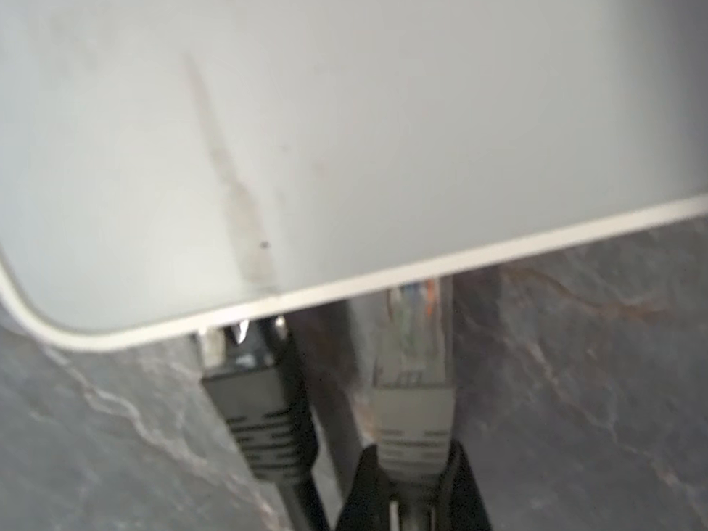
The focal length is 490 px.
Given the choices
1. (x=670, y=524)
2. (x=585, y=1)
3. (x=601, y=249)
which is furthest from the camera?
(x=670, y=524)

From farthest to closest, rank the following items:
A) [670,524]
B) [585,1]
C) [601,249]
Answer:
[670,524] → [601,249] → [585,1]

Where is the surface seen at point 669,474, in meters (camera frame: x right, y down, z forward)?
(0.064, 0.039, 0.098)

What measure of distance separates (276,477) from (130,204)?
2.25 inches

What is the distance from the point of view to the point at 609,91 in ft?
0.207

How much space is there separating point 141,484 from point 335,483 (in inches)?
1.62

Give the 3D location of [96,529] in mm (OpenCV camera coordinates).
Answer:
(-55, 53, 123)

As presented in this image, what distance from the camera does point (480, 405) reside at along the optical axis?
9.6 cm

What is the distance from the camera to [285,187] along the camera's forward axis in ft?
0.236

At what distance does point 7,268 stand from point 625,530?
4.99 inches

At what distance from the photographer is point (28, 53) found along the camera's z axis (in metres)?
0.067

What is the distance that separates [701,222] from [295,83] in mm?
68

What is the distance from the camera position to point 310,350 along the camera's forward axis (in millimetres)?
95

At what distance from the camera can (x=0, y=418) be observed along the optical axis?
11.2 cm

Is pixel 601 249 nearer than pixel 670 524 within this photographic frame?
Yes

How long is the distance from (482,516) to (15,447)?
0.096 meters

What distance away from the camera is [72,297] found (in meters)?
0.089

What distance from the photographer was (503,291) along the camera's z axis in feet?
0.278

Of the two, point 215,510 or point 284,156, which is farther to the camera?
point 215,510

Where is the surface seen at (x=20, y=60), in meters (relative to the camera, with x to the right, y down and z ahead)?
(-0.045, -0.026, 0.068)

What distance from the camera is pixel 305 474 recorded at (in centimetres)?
10.2

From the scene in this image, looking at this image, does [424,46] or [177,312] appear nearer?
[424,46]
